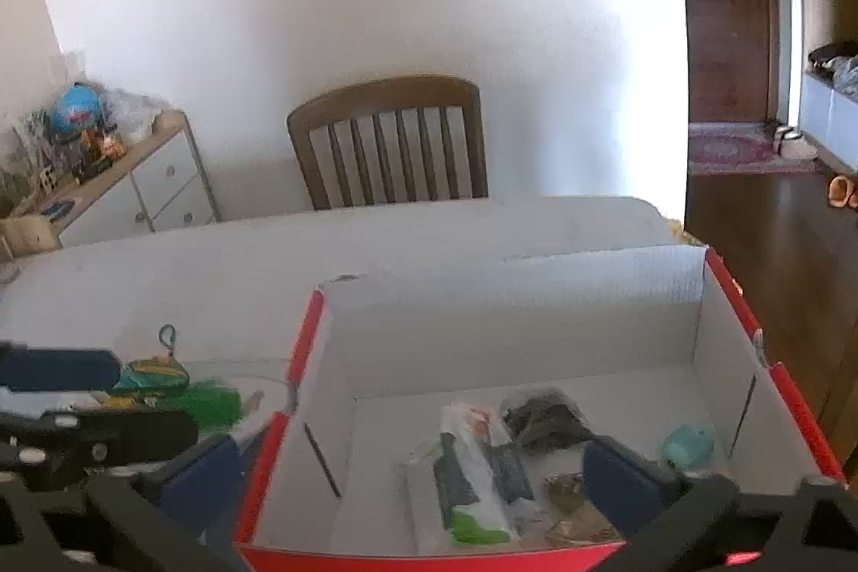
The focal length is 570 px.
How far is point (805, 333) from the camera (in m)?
1.417
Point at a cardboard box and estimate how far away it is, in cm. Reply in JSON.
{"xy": [722, 340], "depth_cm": 32.9}
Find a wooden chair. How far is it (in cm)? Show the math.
Pixel: (390, 143)
Opposite edges: (295, 149), (483, 134)
Apparent size = sqrt((483 - 295)^2 + (149 - 134)^2) = 189 px
Physical size ≈ 43.8 cm
Depth = focal length * physical size / apparent size = 570 * 43.8 / 189 = 132.1 cm
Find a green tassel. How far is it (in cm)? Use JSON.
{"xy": [210, 405], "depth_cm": 45.4}
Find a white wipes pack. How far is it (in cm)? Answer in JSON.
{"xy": [473, 491], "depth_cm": 29.5}
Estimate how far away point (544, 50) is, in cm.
118.7
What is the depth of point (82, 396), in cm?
46.6
